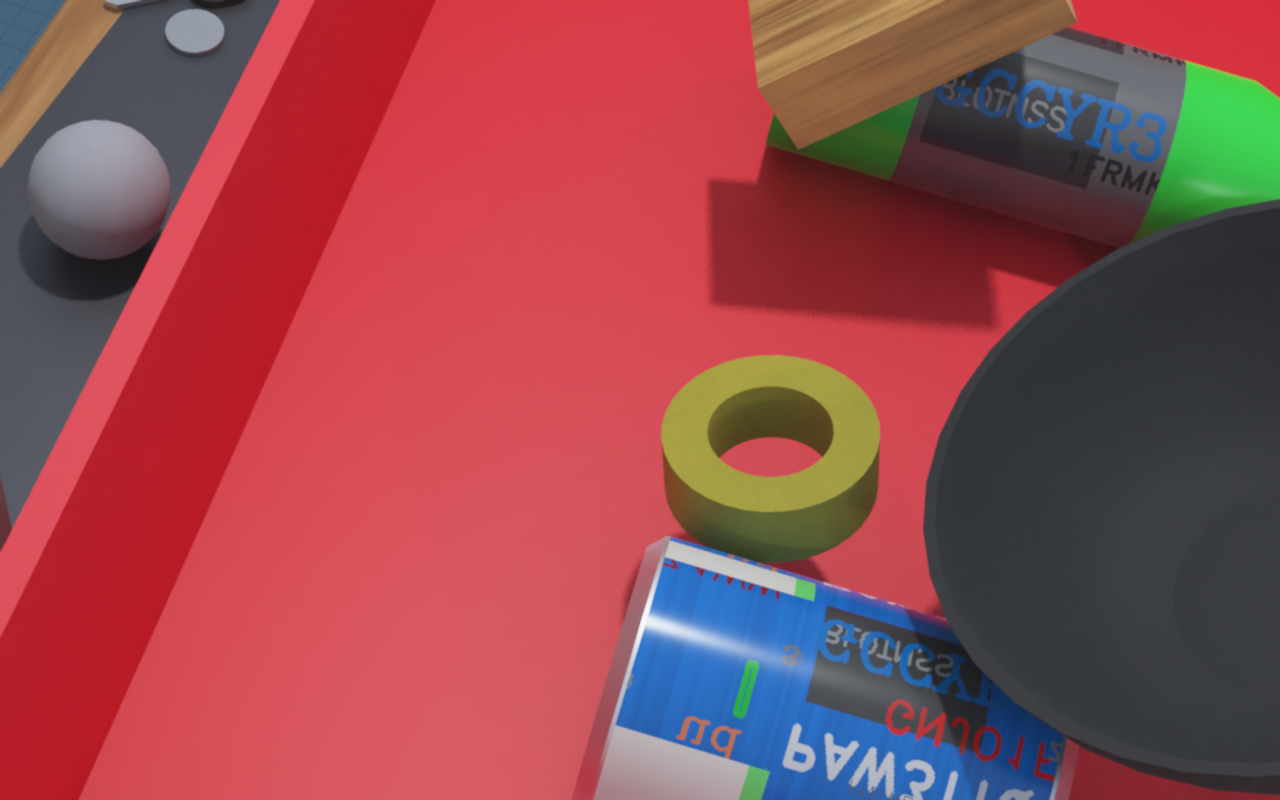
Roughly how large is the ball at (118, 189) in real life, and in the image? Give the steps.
Physical size ~ 3.9 cm
Opposite edges: (27, 189), (170, 189)
Apparent size = 170 - 27 = 143 px
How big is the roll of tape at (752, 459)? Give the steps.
Physical size ~ 5.4 cm
Opposite edges: (663, 459), (878, 459)
Apparent size = 878 - 663 = 215 px
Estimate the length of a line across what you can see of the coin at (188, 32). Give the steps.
Physical size ~ 1.8 cm
Opposite edges: (165, 32), (224, 32)
Apparent size = 224 - 165 = 59 px
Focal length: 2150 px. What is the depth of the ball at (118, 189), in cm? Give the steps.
Depth = focal length * physical size / apparent size = 2150 * 3.9 / 143 = 58.6 cm
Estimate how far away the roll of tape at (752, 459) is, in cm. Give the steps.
Depth = focal length * physical size / apparent size = 2150 * 5.4 / 215 = 54.0 cm
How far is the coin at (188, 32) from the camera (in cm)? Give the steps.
Depth = focal length * physical size / apparent size = 2150 * 1.8 / 59 = 65.6 cm
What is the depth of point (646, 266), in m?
0.649
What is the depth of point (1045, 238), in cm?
67.6
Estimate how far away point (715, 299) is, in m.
0.645
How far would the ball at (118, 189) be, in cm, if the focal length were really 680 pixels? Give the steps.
Depth = focal length * physical size / apparent size = 680 * 3.9 / 143 = 18.5 cm
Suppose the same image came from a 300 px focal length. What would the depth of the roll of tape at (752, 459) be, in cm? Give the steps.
Depth = focal length * physical size / apparent size = 300 * 5.4 / 215 = 7.5 cm
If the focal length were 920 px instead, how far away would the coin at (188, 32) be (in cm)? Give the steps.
Depth = focal length * physical size / apparent size = 920 * 1.8 / 59 = 28.1 cm
